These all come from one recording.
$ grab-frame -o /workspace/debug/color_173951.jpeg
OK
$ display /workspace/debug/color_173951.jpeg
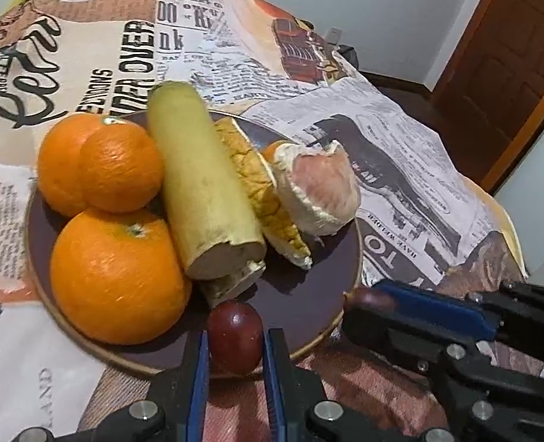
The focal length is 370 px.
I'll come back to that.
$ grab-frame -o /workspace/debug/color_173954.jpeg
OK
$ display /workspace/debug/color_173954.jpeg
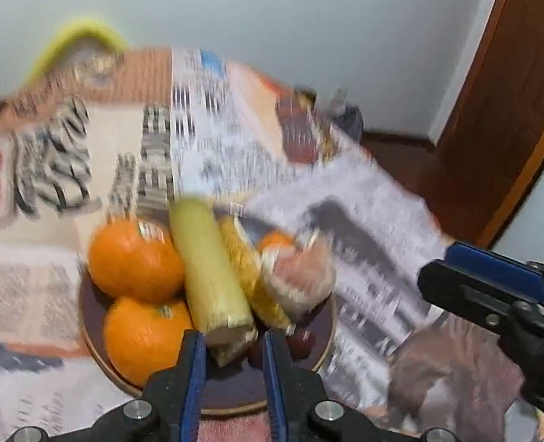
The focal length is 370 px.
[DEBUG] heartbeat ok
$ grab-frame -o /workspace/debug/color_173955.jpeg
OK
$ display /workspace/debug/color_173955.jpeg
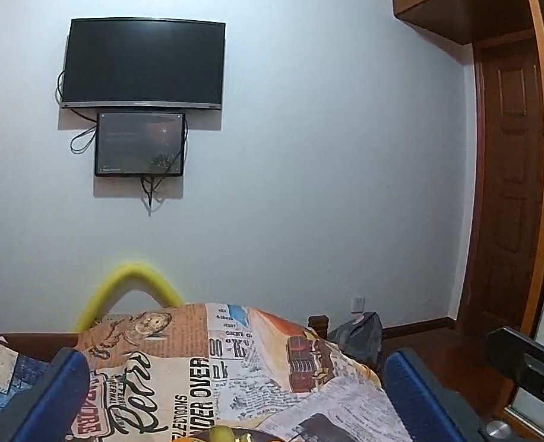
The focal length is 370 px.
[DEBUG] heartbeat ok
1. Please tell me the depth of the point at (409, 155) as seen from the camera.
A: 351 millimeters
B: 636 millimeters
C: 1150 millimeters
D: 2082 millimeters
D: 2082 millimeters
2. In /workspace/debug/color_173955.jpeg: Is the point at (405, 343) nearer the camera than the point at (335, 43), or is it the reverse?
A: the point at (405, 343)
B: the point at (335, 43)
B: the point at (335, 43)
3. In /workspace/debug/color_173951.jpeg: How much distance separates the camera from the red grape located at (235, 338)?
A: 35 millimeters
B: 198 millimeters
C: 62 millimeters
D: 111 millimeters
D: 111 millimeters
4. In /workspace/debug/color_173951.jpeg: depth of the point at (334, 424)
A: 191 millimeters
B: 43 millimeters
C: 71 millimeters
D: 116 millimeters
C: 71 millimeters
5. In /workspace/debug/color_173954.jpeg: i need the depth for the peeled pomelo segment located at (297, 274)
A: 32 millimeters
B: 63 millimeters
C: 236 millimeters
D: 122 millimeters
C: 236 millimeters
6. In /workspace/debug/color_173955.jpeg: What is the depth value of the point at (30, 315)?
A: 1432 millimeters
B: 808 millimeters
A: 1432 millimeters
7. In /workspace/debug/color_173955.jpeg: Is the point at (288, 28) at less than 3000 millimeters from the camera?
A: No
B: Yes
B: Yes
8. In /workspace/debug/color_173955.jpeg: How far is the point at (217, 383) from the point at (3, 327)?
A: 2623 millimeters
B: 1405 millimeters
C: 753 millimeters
B: 1405 millimeters
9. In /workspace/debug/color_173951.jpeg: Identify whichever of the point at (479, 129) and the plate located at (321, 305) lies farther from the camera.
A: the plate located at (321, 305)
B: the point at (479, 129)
B: the point at (479, 129)
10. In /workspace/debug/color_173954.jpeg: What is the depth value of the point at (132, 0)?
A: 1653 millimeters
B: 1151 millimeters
B: 1151 millimeters
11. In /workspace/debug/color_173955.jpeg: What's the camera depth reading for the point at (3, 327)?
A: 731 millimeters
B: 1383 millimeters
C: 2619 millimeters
B: 1383 millimeters
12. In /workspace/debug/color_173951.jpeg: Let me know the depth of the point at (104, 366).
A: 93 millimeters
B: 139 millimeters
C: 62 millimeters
B: 139 millimeters
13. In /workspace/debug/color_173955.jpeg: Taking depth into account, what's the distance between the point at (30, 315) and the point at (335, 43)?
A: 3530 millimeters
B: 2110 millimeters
B: 2110 millimeters
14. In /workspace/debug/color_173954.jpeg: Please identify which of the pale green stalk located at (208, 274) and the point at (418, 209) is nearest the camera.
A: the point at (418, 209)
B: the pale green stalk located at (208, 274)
B: the pale green stalk located at (208, 274)
